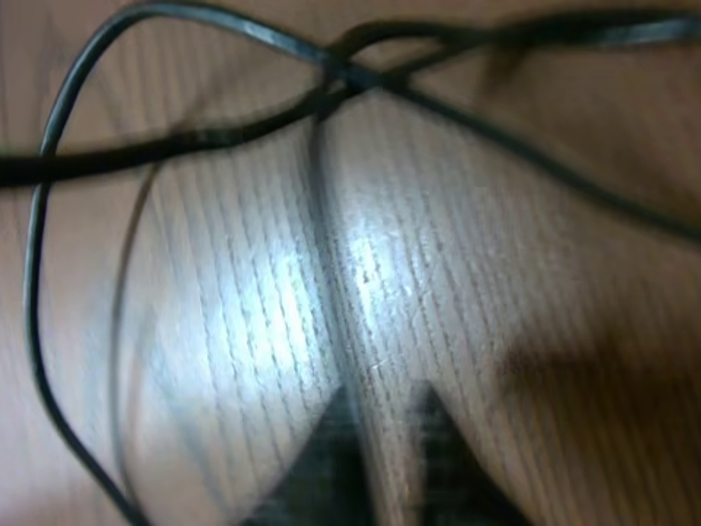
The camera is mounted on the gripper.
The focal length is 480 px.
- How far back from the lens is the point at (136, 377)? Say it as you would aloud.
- seven inches
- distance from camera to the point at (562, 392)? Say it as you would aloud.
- five inches
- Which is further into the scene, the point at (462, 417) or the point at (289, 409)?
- the point at (289, 409)
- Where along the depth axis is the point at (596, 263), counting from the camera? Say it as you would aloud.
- four inches
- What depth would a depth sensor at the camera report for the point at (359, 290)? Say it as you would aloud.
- six inches
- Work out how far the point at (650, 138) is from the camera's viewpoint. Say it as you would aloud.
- four inches
